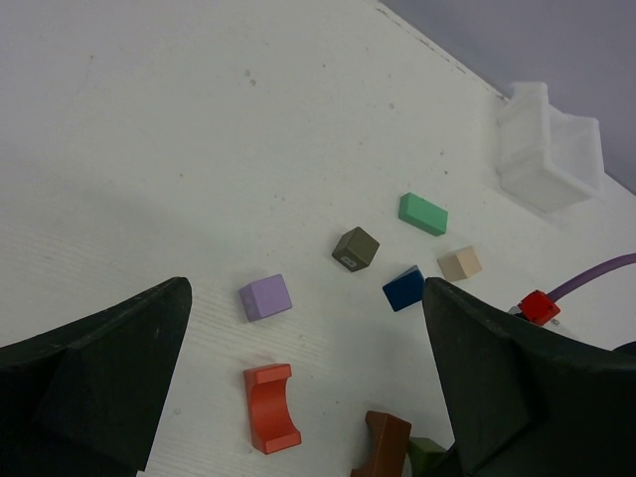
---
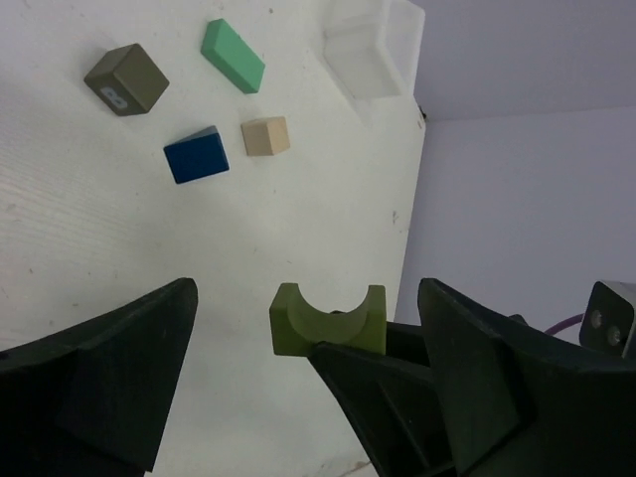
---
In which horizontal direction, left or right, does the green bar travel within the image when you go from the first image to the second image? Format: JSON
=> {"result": "left"}
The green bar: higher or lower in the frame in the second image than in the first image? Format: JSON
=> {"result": "higher"}
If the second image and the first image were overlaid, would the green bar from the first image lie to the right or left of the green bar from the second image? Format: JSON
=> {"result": "right"}
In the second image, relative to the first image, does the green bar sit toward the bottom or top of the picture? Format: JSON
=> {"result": "top"}
